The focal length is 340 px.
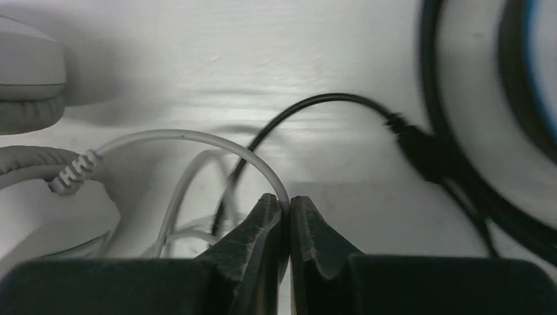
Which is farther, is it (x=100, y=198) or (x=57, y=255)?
(x=100, y=198)

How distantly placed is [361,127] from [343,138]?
1.0 centimetres

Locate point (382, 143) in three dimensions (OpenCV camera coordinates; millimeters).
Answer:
(48, -6, 155)

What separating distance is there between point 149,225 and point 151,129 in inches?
2.11

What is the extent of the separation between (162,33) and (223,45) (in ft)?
0.110

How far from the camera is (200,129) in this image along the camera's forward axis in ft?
0.573

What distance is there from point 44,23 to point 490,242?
10.02 inches

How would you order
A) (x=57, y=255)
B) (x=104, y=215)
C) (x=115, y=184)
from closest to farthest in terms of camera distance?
(x=57, y=255) → (x=104, y=215) → (x=115, y=184)

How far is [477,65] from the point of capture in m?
0.141

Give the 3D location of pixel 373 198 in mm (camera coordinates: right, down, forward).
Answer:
(46, 20, 159)

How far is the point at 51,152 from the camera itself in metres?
0.154

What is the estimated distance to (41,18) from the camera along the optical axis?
0.614 feet

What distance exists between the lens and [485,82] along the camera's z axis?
0.141 meters

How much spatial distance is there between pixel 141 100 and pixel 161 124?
1.6 centimetres

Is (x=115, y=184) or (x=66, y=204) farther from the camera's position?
(x=115, y=184)

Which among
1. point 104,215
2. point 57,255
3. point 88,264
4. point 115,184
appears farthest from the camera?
point 115,184

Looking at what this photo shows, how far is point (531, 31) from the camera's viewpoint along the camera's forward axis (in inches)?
5.29

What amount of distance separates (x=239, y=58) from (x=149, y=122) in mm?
60

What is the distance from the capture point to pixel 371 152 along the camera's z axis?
0.156 metres

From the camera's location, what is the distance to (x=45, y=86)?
15.5cm

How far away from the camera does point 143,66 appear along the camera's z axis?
6.98 inches

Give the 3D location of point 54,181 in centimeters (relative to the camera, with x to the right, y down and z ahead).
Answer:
(-9.2, 1.0, 14.0)

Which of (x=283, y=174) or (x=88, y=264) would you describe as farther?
(x=283, y=174)
